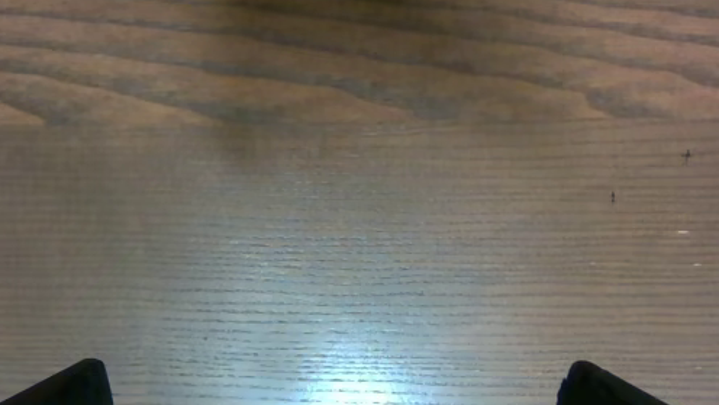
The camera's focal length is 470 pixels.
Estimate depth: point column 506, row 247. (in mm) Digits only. 220
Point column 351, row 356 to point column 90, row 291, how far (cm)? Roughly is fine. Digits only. 12
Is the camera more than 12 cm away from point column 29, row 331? yes
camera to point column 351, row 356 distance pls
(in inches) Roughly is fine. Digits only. 9
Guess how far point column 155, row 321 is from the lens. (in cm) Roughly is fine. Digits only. 21
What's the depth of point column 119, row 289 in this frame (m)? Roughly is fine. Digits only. 0.21
